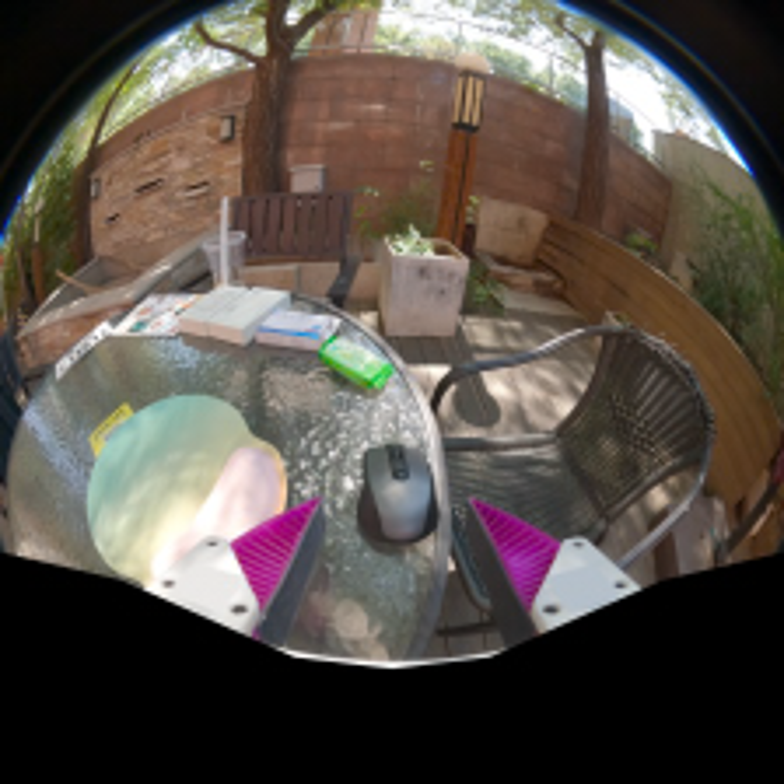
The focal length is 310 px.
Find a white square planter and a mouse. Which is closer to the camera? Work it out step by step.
White square planter: pixel (418, 295), depth ≈ 161.6 cm
Mouse: pixel (397, 495), depth ≈ 21.8 cm
Depths: 21.8 < 161.6
Closer to the camera: mouse
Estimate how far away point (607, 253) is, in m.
1.927
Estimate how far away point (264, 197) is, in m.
0.907
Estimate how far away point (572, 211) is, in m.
2.749
